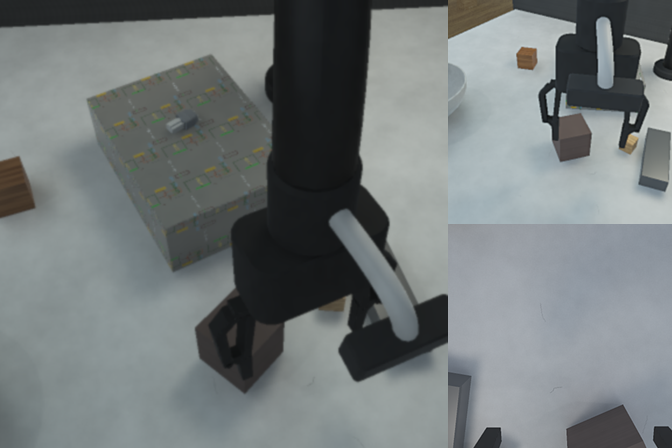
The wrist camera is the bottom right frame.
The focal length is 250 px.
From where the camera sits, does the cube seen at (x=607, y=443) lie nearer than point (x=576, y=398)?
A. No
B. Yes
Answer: B.
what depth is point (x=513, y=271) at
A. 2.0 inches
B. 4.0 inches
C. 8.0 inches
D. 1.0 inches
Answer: C.
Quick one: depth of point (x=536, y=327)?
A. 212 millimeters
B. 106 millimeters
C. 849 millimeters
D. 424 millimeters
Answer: A.
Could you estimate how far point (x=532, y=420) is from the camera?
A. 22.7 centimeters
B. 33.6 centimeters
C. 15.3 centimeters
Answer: A.
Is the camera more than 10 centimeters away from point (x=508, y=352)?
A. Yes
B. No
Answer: A.
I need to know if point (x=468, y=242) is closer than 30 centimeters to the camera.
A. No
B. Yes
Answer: B.
